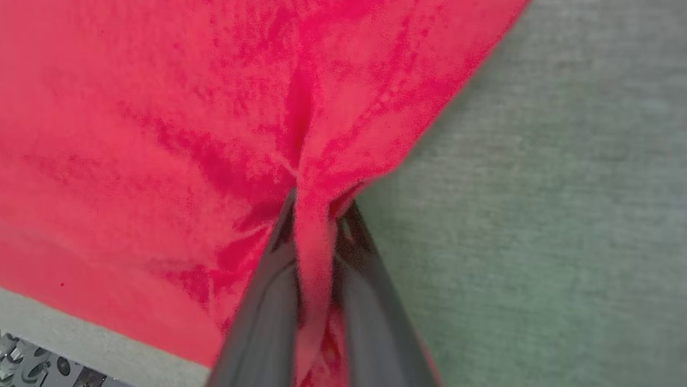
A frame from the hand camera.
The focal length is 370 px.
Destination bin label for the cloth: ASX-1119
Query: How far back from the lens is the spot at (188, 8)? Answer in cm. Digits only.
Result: 9
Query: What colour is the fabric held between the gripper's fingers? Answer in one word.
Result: Red
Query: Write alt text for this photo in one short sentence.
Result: A gripper pinches a piece of bright red fabric above a grey-green surface.
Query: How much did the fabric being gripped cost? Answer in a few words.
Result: Can't tell from the photo.
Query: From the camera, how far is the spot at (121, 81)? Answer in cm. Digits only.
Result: 11
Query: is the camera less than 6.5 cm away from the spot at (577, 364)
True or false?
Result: False.
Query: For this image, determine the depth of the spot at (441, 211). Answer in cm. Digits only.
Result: 10
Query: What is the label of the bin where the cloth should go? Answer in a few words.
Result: ASX-1119
